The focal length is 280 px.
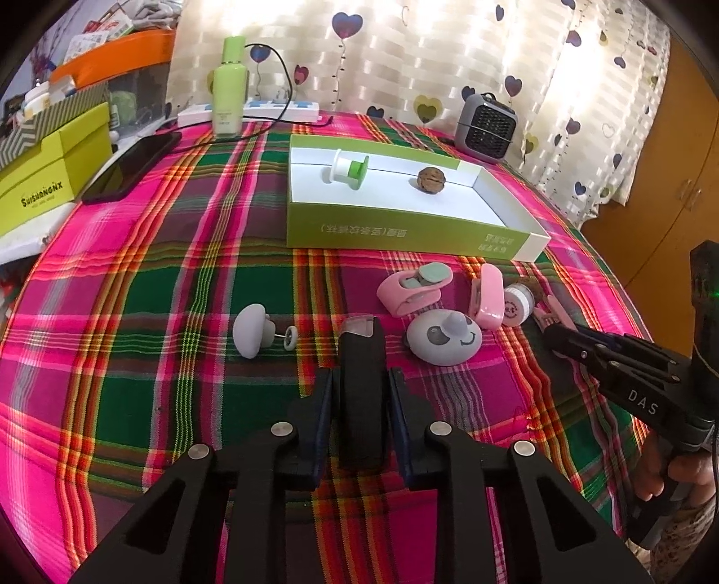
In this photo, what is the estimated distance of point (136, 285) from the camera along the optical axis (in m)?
0.135

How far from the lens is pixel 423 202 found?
26.0cm

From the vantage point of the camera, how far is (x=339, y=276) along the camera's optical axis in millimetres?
172

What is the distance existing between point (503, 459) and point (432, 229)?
6.21 inches

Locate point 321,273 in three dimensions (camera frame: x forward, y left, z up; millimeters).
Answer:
(171, 23, 20)

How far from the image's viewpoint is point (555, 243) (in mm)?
292

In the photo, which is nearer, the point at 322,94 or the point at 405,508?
the point at 405,508

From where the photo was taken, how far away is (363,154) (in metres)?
0.267

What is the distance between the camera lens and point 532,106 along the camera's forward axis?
1.524 feet

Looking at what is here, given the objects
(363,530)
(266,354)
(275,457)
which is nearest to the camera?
(275,457)

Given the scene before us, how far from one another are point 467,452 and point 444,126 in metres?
0.711

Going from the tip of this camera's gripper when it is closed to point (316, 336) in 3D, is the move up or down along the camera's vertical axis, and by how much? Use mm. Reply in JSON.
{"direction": "up", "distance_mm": 19}

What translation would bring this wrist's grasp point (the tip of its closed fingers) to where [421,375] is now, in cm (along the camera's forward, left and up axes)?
(1.0, -3.3, -0.2)

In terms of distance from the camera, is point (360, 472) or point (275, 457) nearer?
point (275, 457)

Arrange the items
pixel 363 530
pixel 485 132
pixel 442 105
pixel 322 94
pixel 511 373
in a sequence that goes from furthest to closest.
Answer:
pixel 442 105 > pixel 322 94 > pixel 485 132 > pixel 511 373 > pixel 363 530

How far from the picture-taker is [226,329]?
134mm

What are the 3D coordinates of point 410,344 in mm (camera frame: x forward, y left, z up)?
(143, -27, -21)

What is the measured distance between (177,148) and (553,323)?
0.451 metres

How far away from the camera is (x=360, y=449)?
0.307 ft

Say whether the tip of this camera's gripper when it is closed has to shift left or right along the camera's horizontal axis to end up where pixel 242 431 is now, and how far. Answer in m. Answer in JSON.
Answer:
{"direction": "left", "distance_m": 0.051}

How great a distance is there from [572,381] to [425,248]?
0.509 ft

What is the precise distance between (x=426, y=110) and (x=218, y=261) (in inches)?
24.77

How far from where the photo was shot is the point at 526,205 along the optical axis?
35.7cm

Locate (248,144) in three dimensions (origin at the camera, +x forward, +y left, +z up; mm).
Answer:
(288, 141, 204)

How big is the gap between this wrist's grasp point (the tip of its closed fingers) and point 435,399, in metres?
0.042

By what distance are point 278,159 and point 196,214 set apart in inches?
4.94

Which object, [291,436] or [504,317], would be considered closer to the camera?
[291,436]
